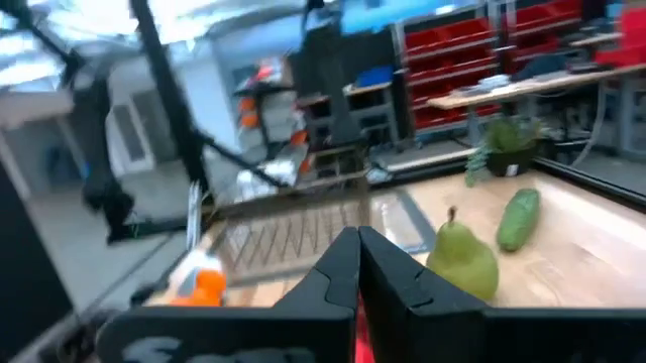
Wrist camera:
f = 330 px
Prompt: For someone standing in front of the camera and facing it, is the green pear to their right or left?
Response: Left

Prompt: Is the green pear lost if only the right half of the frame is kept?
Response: No

